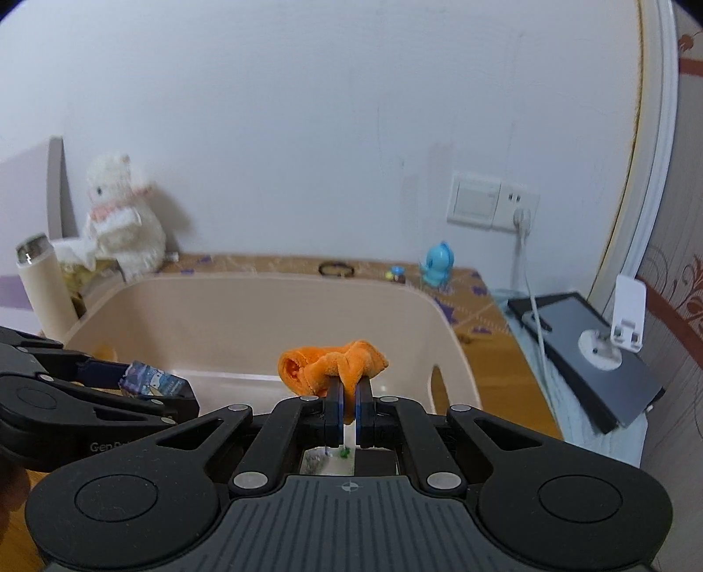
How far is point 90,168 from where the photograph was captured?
1.264 feet

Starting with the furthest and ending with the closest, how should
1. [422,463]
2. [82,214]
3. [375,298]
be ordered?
[82,214], [375,298], [422,463]

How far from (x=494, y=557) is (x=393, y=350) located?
26.6cm

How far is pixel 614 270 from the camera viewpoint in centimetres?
55.4

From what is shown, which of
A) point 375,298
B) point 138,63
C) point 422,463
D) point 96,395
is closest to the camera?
point 422,463

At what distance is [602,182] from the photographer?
0.47 m

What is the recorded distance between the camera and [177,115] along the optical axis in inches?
16.94

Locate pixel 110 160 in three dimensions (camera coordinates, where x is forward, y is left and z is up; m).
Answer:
(0.390, 0.384, 0.242)

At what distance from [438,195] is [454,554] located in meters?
0.55

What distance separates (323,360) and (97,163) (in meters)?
0.54

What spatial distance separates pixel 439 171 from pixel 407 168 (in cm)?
5.5

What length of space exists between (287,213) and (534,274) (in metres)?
0.50

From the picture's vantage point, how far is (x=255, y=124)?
1.479ft

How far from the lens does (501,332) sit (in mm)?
428

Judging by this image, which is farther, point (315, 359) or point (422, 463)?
point (315, 359)

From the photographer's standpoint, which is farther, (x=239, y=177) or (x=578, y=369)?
(x=239, y=177)

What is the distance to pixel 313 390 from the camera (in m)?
0.14

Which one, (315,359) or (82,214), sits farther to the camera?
(82,214)

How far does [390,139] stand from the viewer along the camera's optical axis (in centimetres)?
46.6

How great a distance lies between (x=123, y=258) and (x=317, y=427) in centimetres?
50.9

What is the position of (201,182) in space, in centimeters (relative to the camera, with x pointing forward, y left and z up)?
(50.4, 25.6, 22.2)

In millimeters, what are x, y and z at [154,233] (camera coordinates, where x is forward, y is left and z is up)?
(491, 336, 132)

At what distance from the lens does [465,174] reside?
49.1 cm
